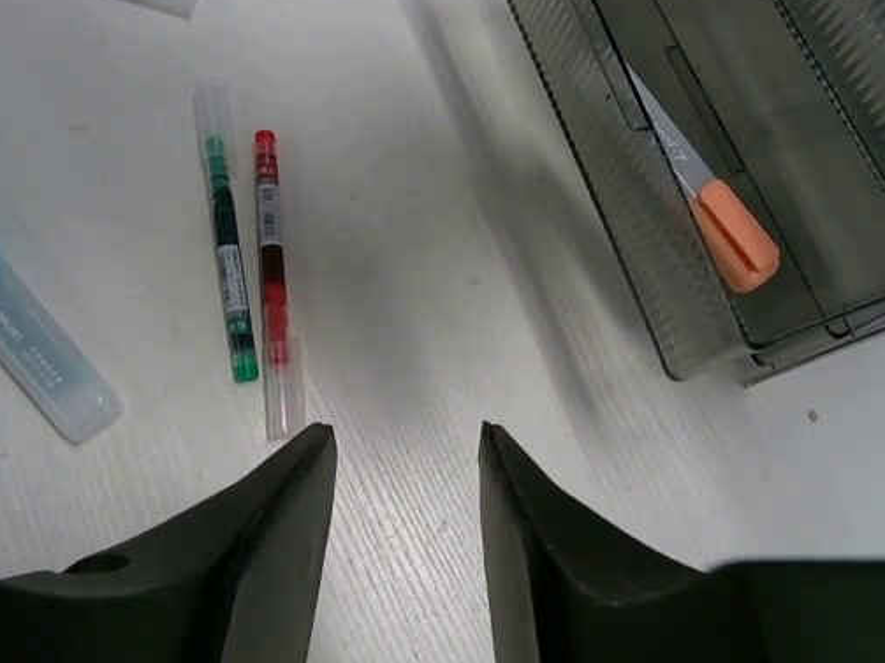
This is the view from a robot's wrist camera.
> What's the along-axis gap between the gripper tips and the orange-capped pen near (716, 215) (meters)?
0.139 meters.
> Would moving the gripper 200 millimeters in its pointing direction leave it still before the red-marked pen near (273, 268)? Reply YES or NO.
NO.
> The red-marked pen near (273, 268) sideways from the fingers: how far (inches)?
Left by 2.5 inches.
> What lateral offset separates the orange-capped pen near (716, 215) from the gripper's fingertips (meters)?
Right by 0.118 meters.
